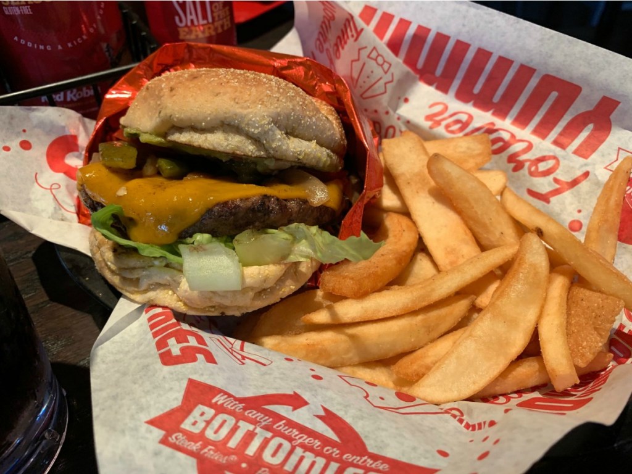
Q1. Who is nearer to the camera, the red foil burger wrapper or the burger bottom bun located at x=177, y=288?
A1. the burger bottom bun

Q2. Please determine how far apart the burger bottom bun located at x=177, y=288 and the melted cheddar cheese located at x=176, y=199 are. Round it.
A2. 4 cm

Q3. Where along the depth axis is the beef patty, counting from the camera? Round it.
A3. 32 cm

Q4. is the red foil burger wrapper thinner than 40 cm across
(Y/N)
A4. Y

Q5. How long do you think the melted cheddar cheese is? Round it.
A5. 12 cm

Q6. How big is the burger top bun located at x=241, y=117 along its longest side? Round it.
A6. 10 cm

